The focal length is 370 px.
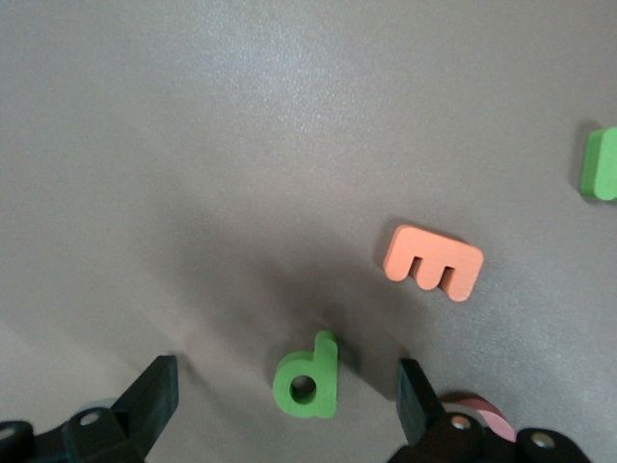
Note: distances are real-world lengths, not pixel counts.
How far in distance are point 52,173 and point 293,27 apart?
4.15 inches

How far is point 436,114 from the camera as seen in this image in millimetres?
131

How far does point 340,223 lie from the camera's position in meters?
0.139

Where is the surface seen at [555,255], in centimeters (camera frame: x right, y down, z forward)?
(9.0, 0.7, 13.6)

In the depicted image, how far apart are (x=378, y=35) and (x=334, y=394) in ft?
0.430

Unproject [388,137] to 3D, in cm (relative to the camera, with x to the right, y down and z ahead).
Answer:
(2.8, -3.5, 13.3)

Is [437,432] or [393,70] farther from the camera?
[393,70]

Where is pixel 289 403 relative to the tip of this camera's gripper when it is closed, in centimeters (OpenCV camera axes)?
(0.2, 0.2, -2.2)

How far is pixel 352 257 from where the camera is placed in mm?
140

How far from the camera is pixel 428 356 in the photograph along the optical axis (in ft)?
0.473

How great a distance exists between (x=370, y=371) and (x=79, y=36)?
0.543 feet

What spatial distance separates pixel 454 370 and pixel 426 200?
67 mm

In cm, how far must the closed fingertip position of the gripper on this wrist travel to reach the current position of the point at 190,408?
4.2

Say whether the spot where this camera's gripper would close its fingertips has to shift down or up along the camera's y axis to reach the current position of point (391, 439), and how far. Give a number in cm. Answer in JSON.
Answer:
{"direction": "down", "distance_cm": 2.0}

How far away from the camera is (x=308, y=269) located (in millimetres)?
142

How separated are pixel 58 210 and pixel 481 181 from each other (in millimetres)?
160

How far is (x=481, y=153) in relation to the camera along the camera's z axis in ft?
0.434

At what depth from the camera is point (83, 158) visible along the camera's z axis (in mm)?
140

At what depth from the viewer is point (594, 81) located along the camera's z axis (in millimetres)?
127

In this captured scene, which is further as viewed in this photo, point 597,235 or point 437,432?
point 597,235

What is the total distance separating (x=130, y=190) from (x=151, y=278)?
35mm

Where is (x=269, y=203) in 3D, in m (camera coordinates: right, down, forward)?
(-0.016, -0.012, 0.139)

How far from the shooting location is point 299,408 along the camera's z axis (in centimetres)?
14.2

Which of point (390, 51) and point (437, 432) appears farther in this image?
point (390, 51)

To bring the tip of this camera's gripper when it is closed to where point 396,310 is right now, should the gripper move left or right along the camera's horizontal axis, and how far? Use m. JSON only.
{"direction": "right", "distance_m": 0.043}
